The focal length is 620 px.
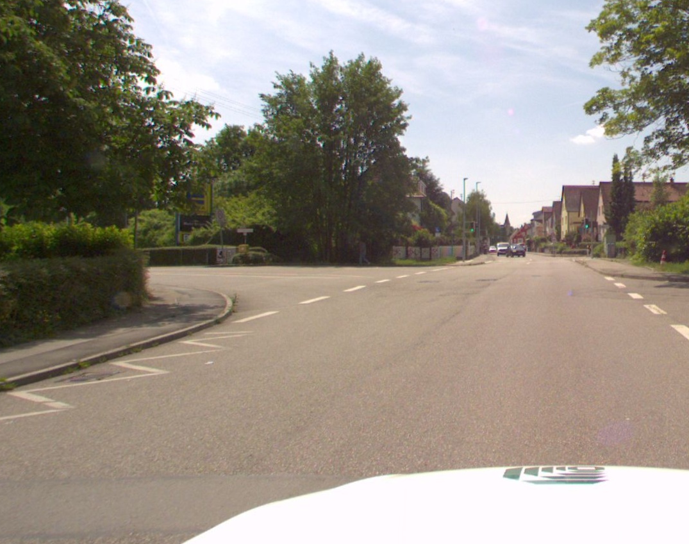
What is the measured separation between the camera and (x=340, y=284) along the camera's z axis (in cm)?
2172

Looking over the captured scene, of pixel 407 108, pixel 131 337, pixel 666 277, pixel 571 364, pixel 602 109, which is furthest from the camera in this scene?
pixel 407 108

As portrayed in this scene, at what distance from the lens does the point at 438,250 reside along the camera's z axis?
60898mm

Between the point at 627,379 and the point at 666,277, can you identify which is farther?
the point at 666,277

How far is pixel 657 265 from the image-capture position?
79.3ft

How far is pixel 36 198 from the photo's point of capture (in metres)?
13.6

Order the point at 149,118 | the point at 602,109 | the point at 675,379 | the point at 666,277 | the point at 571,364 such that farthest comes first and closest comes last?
the point at 602,109 > the point at 666,277 > the point at 149,118 > the point at 571,364 > the point at 675,379

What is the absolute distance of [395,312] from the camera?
512 inches

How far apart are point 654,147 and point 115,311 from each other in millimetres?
18048

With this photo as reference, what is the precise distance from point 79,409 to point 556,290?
41.5ft

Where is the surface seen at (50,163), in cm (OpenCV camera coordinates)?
(-511, -207, 1388)

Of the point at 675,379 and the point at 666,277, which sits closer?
the point at 675,379

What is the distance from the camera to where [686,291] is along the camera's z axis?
14.9 m

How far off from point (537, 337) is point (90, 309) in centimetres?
812

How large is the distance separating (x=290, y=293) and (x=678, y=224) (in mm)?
17677

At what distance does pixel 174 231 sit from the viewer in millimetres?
67020

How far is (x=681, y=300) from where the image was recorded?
13.0 m

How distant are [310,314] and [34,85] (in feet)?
20.7

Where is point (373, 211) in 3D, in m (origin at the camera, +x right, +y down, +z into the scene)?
(2.37, -4.11, 44.28)

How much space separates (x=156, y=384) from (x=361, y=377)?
222 cm

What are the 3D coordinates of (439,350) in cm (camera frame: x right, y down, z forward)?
(130, 105, 839)

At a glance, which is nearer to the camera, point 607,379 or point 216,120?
point 607,379

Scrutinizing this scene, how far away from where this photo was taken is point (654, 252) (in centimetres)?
2675
